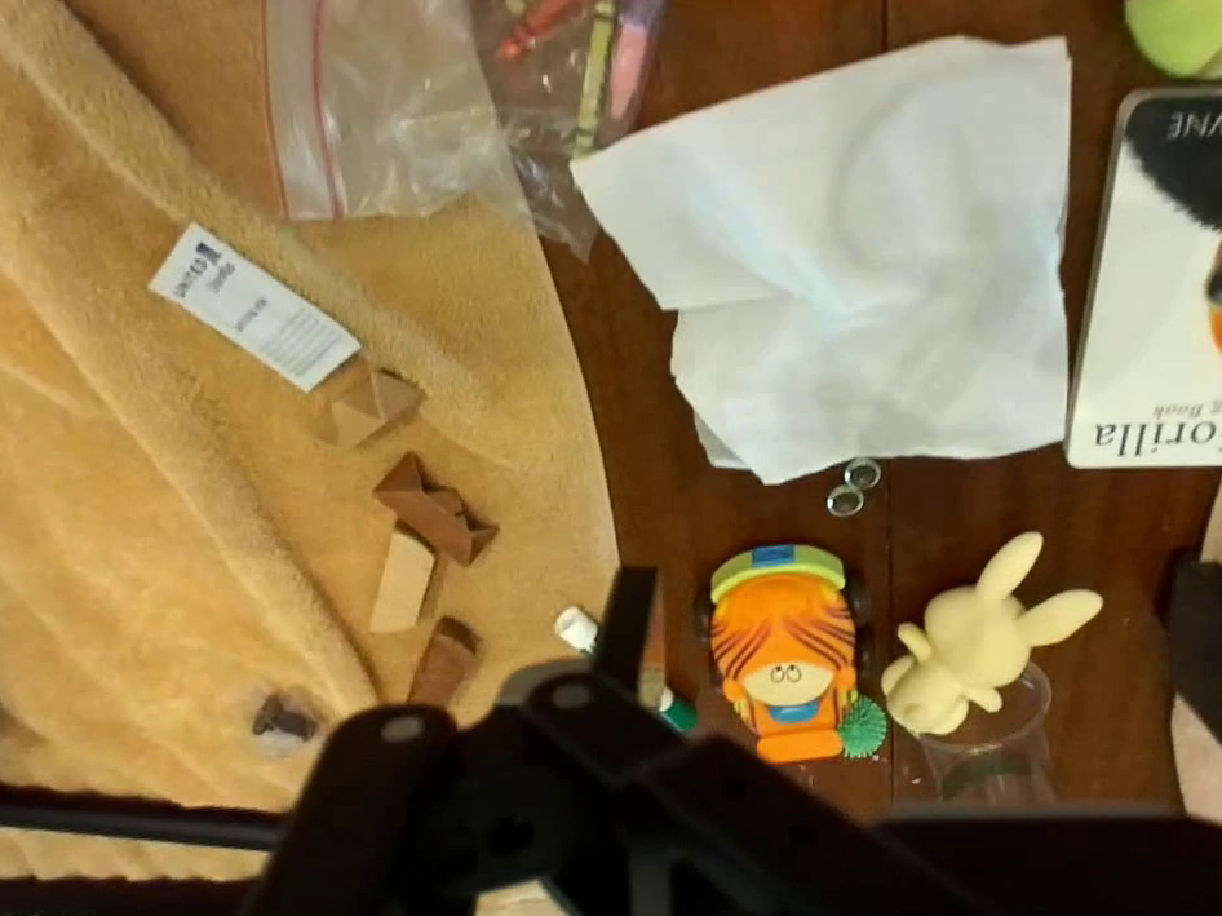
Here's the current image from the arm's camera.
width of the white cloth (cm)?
approx. 17.8 cm
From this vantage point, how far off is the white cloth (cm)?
approx. 40.1 cm
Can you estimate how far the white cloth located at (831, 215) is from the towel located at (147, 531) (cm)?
approx. 38.7 cm
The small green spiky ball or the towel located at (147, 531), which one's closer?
the towel
